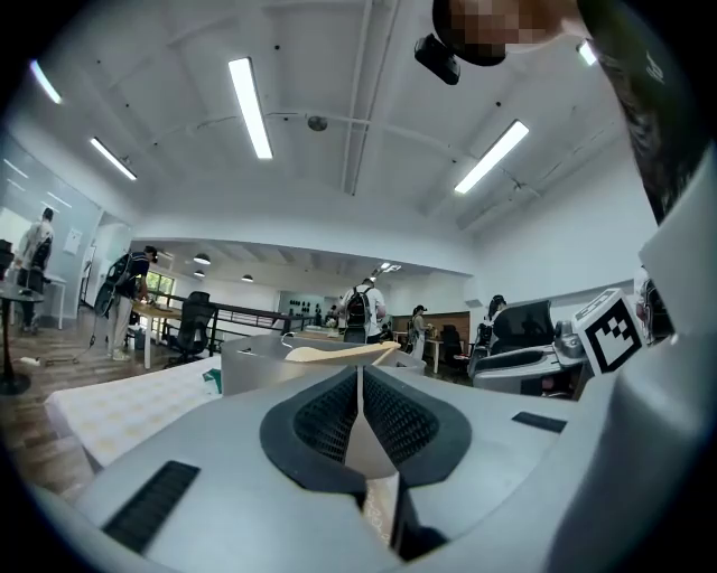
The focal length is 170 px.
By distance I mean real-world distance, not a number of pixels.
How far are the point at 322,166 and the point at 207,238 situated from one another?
279.1cm

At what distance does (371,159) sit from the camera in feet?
8.25

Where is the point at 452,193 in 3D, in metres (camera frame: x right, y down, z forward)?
(1.815, -1.813, 2.817)

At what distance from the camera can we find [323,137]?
2245 mm

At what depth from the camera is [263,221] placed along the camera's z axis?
3056 millimetres

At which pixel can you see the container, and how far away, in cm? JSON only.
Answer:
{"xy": [255, 360], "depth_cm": 21.9}

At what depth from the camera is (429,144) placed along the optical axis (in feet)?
6.71

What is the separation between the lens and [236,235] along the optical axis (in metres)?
2.93

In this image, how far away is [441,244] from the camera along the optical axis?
3594 mm

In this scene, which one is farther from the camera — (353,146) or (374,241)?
(374,241)

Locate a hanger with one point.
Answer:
(331,356)

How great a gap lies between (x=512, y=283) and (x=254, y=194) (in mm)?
5669

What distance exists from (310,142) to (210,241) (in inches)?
111.75

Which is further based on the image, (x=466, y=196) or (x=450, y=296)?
(x=450, y=296)

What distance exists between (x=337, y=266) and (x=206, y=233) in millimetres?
3680

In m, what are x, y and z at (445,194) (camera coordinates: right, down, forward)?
(1.750, -1.860, 2.967)

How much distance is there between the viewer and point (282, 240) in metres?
3.08

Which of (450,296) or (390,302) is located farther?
(390,302)

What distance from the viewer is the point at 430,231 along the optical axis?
3604mm
